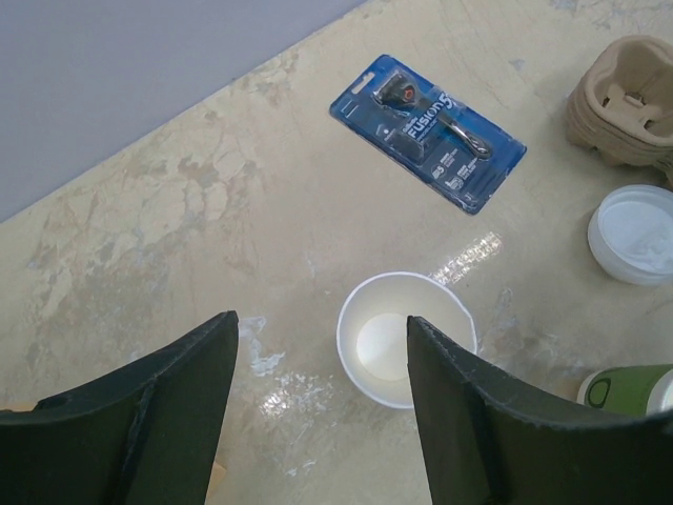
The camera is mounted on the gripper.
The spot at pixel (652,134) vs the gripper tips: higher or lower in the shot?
In the shot, the spot at pixel (652,134) appears higher than the gripper tips.
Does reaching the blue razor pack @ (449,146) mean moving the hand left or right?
My answer: right.
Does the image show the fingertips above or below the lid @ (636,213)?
In the image, the fingertips are below the lid @ (636,213).
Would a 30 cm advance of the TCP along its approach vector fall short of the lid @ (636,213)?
No.
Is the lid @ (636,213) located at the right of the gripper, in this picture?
Yes.
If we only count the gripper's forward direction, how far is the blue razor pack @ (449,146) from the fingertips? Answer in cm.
30 cm.
